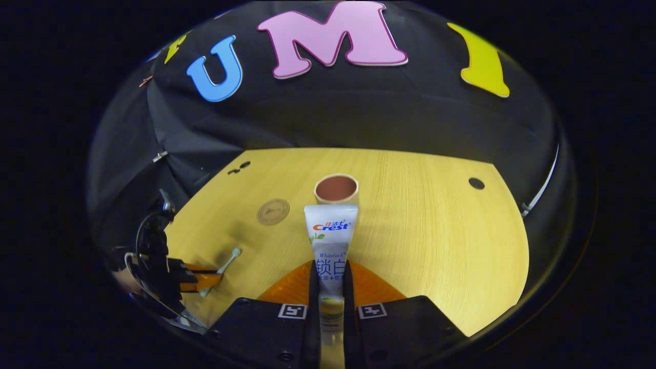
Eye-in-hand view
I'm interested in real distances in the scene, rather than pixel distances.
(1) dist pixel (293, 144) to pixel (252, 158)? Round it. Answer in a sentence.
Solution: distance from pixel (293, 144) to pixel (252, 158) is roughly 24 cm
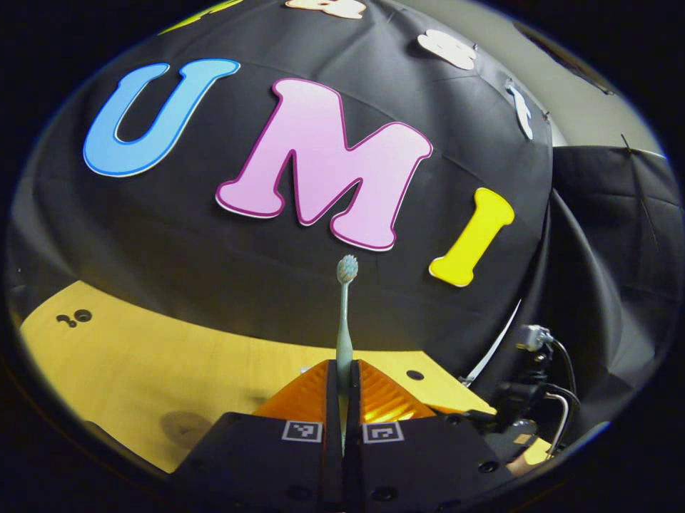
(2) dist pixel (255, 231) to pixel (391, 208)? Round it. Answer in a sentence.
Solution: distance from pixel (255, 231) to pixel (391, 208) is roughly 27 cm
